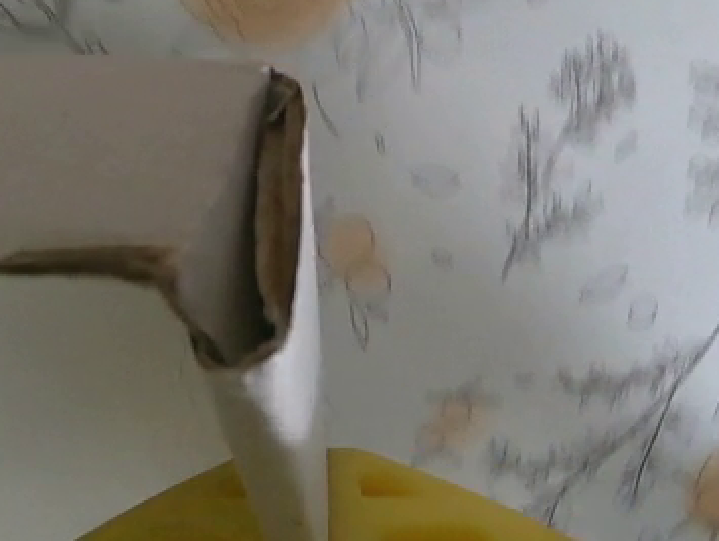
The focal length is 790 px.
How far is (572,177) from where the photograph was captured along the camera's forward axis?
178mm

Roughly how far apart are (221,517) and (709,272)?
14.4cm

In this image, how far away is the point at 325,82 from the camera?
169mm

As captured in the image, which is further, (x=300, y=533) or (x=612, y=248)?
(x=612, y=248)

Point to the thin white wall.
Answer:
(266, 377)

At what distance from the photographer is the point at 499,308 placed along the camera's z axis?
7.22 inches

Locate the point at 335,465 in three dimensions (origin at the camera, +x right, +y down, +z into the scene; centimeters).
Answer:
(-0.3, 2.1, 8.8)

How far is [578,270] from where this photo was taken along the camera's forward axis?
183 millimetres

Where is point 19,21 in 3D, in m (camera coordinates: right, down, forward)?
(-0.074, -0.054, 0.161)

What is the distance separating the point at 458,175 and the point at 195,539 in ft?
0.387

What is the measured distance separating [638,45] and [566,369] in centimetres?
7.4

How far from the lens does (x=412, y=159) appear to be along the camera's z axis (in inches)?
6.86

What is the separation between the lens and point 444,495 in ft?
0.269

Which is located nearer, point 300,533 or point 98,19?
point 300,533

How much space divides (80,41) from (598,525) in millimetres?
163

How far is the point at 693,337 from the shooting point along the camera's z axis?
188 millimetres

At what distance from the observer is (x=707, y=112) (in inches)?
6.95

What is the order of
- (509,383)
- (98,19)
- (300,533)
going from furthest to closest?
(509,383) > (98,19) > (300,533)
